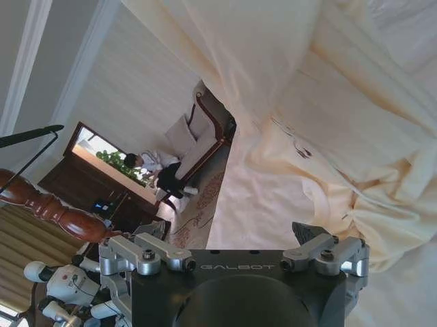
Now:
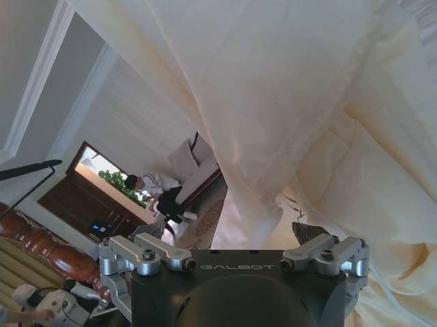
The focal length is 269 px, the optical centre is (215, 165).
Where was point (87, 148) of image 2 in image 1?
[83, 129]
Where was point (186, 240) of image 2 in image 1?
[188, 214]
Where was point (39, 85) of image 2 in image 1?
[28, 63]
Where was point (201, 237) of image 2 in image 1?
[203, 210]
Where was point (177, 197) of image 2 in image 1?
[176, 173]
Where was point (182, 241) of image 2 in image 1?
[184, 215]
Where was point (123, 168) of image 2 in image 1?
[121, 147]
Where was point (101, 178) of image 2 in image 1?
[99, 158]
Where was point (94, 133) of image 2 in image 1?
[89, 112]
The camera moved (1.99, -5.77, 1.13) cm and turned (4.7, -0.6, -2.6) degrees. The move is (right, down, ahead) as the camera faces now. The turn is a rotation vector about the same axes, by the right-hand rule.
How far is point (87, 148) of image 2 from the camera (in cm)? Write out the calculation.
Same point in image 1: (83, 129)
Lens distortion: small
With the camera's turn undone = (83, 129) rotated by (-4.7, 0.6, 2.6) degrees = (89, 146)
Disparity in x = 89 - 87 = 2 px, too small to triangulate
Estimated depth ≈ 468.3 cm
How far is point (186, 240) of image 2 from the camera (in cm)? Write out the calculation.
Same point in image 1: (188, 214)
Lens distortion: small
With the camera's turn undone = (188, 214) rotated by (-4.7, 0.6, 2.6) degrees = (188, 236)
Disparity in y = 236 - 240 = -4 px, too small to triangulate
Estimated depth ≈ 346.9 cm
